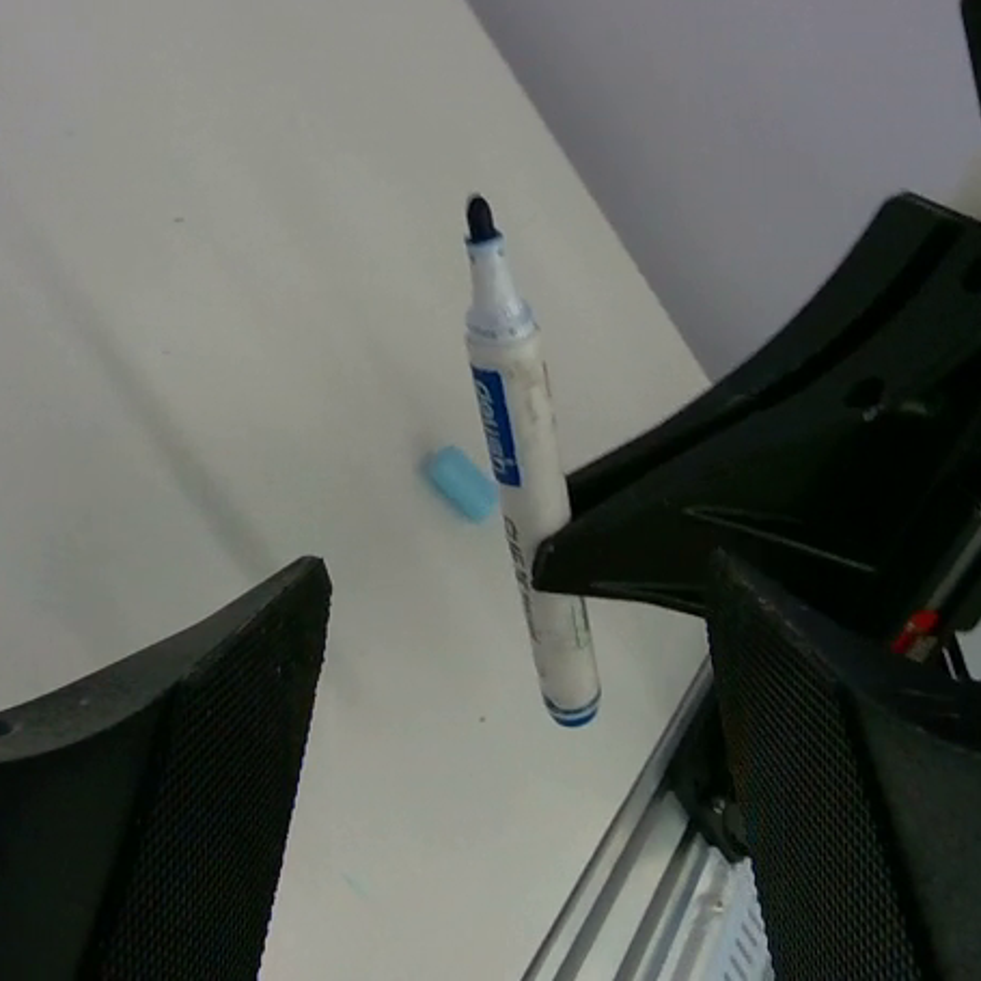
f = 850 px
how far is the hand from the white pen at 514,404 at the finger tips It's 0.035 m.
